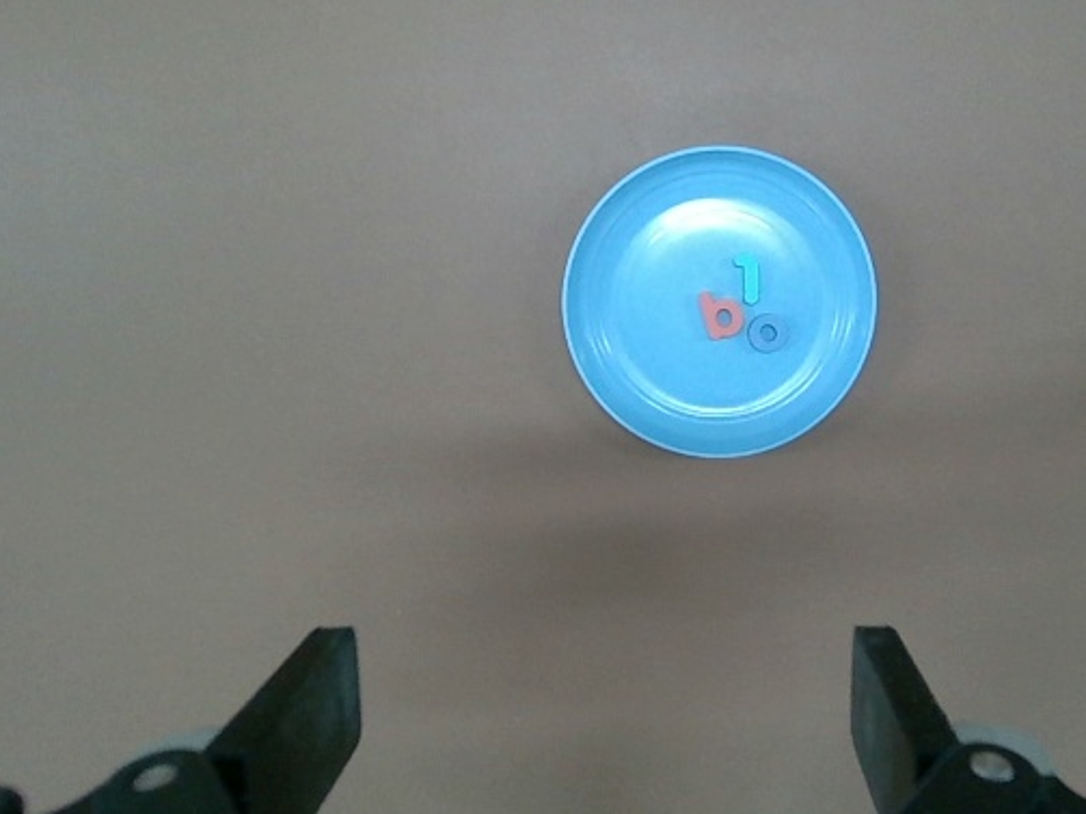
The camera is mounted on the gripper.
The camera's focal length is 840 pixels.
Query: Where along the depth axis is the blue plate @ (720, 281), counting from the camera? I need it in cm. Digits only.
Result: 54.4
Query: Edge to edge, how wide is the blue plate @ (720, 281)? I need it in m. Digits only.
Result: 0.197
